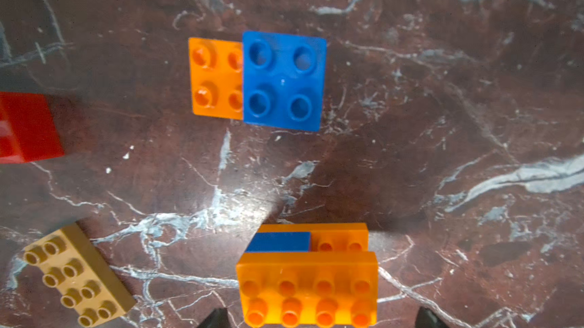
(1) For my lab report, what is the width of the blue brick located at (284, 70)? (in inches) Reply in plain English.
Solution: Something like 1.3 inches.
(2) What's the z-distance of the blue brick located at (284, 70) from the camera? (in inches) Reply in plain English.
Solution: About 3.5 inches.
